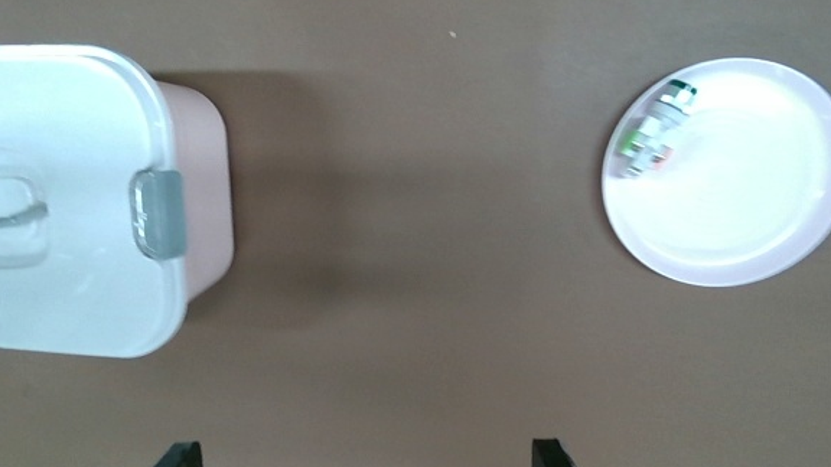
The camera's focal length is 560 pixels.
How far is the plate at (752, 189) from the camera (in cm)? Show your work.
Physical size ≈ 18.5 cm
Edges: (728, 59), (728, 286)
Apparent size = 286 - 59 = 227 px
Depth = focal length · physical size / apparent size = 560 · 18.5 / 227 = 45.6 cm
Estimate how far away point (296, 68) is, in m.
0.52
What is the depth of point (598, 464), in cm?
54.0
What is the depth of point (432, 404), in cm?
56.2
